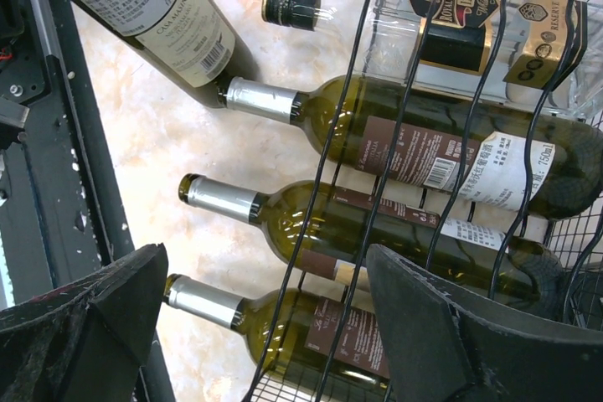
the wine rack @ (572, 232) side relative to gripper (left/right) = Right
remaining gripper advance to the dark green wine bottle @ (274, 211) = 10 centimeters
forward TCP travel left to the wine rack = 9 centimeters
